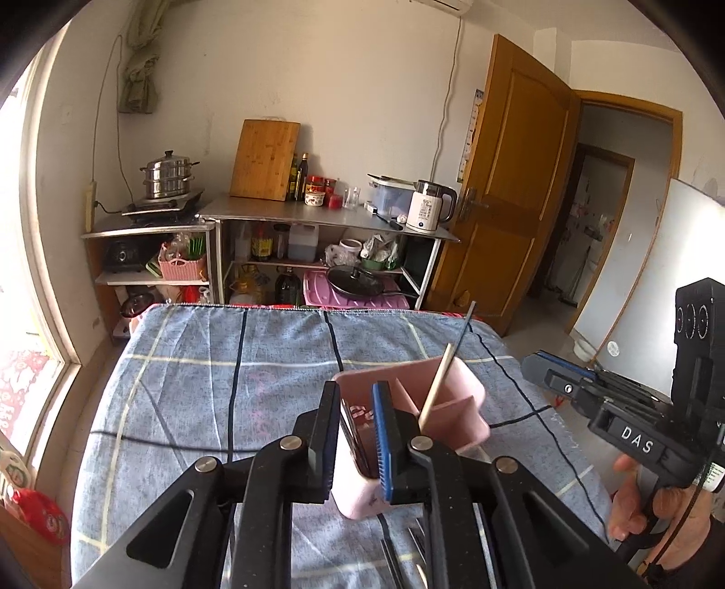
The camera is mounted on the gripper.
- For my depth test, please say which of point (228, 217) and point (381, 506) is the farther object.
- point (228, 217)
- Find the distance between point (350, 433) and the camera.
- 7.9 inches
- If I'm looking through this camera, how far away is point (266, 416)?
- 13.1 inches
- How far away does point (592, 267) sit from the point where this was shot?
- 109.0 inches
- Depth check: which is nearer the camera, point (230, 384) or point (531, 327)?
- point (230, 384)
